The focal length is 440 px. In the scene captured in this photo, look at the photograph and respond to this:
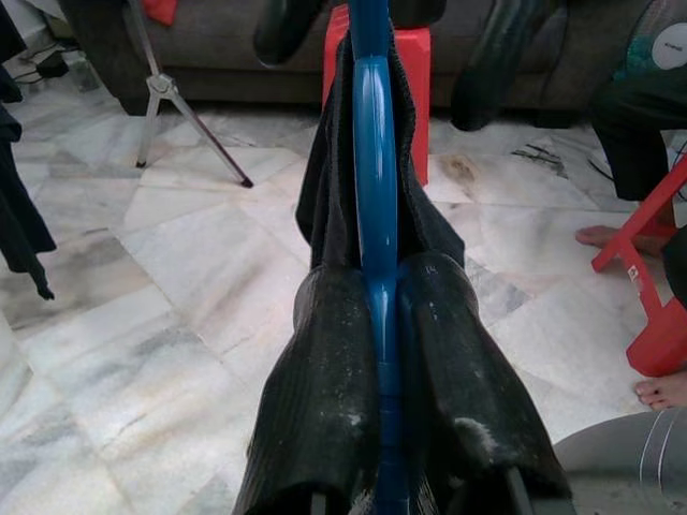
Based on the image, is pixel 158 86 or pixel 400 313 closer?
pixel 400 313

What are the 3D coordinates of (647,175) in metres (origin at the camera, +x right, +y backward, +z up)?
(0.654, -0.948, 0.174)

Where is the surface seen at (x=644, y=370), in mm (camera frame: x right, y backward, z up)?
(607, -890, -238)

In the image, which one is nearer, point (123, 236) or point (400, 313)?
point (400, 313)

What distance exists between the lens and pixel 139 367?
900 millimetres

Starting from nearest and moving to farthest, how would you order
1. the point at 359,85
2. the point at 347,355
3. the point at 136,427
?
1. the point at 347,355
2. the point at 359,85
3. the point at 136,427

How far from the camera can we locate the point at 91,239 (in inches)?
46.04

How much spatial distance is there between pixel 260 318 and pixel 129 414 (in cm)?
31.6

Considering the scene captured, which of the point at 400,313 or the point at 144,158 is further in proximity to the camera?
the point at 144,158

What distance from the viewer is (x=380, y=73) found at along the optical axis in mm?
87

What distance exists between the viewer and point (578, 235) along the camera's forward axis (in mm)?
1152

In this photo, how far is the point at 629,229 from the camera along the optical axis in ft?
3.14

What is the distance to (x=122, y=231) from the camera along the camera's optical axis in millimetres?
1190

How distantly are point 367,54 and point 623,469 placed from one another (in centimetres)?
33.7

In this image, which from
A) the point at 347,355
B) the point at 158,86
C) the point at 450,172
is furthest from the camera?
the point at 450,172

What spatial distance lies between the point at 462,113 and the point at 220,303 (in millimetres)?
954

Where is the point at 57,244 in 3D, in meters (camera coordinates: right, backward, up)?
(-0.784, -1.163, 0.030)

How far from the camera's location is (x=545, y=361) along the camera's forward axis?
35.90 inches

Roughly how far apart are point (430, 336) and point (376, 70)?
0.176ft

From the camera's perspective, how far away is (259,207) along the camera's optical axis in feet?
4.09

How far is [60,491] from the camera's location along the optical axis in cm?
74.4

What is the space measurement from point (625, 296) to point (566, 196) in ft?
1.19

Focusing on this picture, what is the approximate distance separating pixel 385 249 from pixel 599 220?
4.283 feet
